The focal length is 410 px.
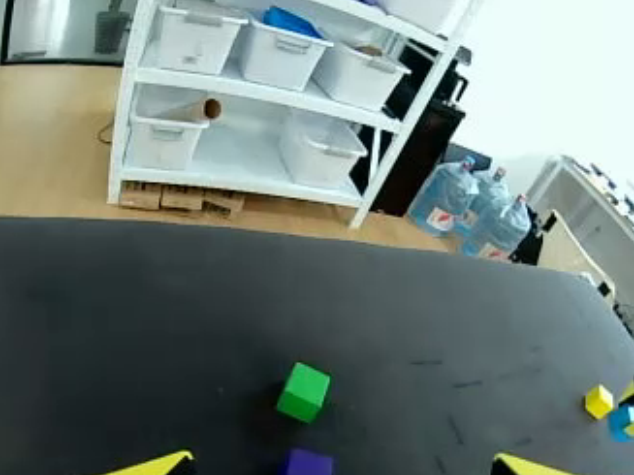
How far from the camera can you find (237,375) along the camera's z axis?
1.011 ft

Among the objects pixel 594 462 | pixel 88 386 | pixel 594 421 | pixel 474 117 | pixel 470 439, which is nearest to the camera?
pixel 88 386

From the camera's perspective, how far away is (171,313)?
0.332 metres

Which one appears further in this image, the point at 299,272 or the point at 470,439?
the point at 299,272

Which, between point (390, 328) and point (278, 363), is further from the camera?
point (390, 328)

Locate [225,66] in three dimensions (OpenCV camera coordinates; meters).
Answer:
(-0.350, -0.667, 1.453)

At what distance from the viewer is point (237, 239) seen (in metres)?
0.438

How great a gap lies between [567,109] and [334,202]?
197.4cm

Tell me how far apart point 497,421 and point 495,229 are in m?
1.872

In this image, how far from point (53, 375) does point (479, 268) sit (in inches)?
22.62

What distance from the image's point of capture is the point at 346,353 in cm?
36.8

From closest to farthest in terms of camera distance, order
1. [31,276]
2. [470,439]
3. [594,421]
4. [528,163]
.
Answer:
[31,276] → [470,439] → [594,421] → [528,163]

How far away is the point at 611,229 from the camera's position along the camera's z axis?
2705 millimetres

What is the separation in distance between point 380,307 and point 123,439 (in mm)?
298

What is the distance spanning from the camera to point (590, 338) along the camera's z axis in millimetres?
590

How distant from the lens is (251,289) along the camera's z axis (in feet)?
1.274

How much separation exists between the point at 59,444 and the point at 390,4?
5.106 feet

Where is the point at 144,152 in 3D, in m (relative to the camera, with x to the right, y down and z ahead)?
(-0.667, -0.352, 1.472)

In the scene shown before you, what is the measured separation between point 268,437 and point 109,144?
198.1 cm

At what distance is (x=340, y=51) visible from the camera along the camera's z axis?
148.6 cm

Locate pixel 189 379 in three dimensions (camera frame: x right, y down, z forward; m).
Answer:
(-0.100, 0.105, 0.290)

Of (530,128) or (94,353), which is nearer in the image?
(94,353)

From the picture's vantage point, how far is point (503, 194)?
2.108 metres
